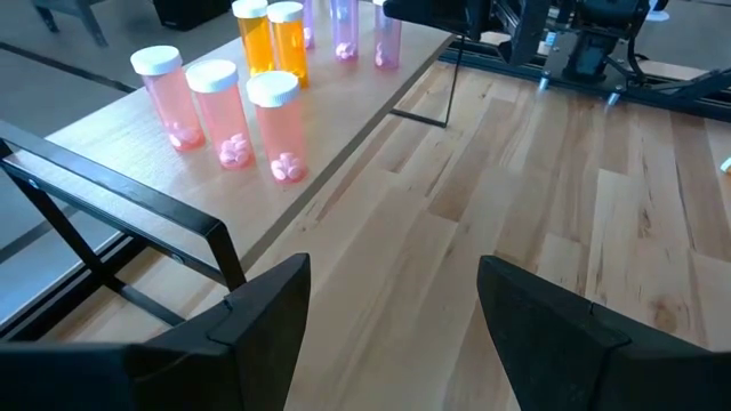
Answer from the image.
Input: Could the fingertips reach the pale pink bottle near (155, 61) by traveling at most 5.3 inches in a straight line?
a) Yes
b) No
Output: b
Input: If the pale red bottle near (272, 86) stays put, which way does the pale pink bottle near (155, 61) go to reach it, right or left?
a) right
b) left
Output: a
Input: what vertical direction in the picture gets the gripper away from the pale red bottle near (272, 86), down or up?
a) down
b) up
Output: a
